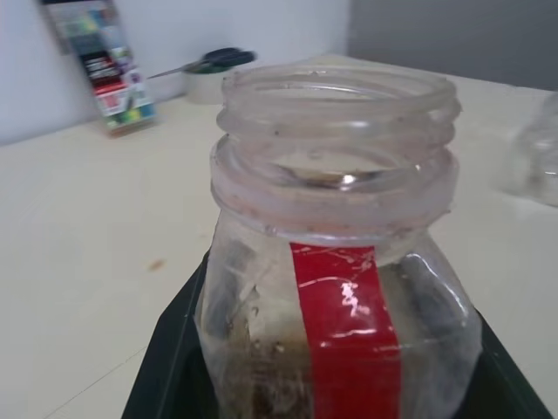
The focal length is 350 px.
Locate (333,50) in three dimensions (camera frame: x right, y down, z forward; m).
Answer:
(0.131, -0.396, 0.844)

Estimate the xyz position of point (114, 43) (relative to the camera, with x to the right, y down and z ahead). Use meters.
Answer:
(-0.220, -0.222, 0.448)

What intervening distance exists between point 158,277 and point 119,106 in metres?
0.298

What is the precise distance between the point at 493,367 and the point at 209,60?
608 mm

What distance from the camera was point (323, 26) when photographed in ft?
2.605

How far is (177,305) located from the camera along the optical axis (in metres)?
0.075

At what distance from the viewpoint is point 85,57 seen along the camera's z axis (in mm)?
425

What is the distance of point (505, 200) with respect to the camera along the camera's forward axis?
0.972 feet

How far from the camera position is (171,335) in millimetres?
66

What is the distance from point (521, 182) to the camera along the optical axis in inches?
12.38

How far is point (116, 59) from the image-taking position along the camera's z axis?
1.464ft

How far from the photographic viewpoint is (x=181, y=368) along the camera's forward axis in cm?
5.9

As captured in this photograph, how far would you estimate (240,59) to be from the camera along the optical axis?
58.6 cm

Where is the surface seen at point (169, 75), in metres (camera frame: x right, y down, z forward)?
(-0.185, -0.225, 0.569)
